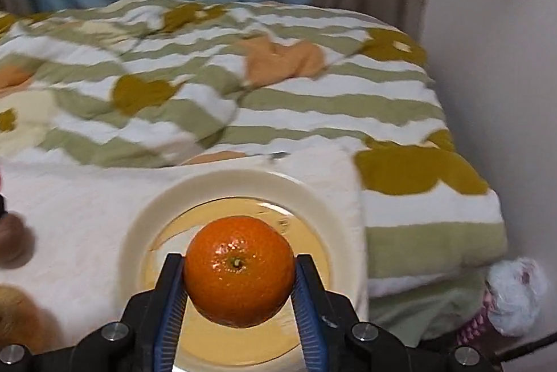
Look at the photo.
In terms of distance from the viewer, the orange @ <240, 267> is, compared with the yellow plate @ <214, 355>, closer.
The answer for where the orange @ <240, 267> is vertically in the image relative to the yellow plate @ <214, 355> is up.
